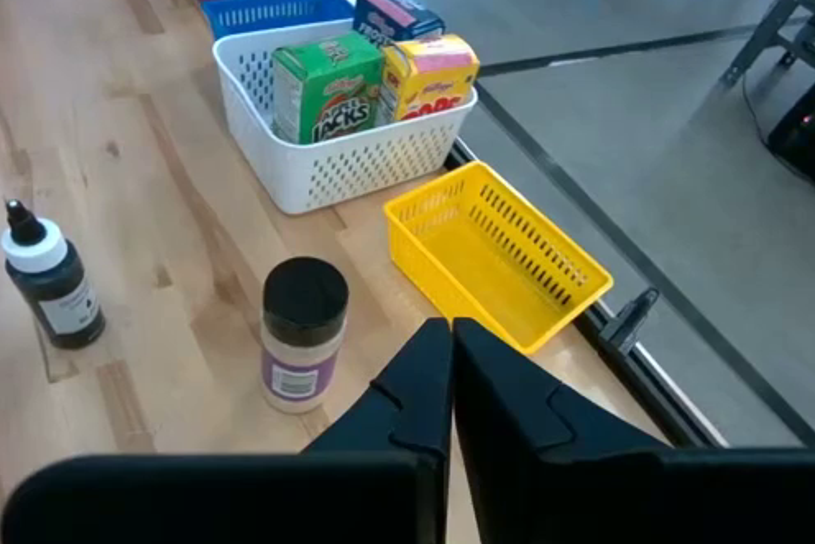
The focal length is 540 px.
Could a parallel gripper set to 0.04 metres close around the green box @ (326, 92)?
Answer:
No.
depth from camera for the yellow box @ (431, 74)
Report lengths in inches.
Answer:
16.4 inches.
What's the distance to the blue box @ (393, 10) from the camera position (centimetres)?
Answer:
44.0 centimetres.
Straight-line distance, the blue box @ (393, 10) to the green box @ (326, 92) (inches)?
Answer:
4.3 inches.
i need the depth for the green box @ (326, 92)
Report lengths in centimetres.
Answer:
38.9 centimetres.
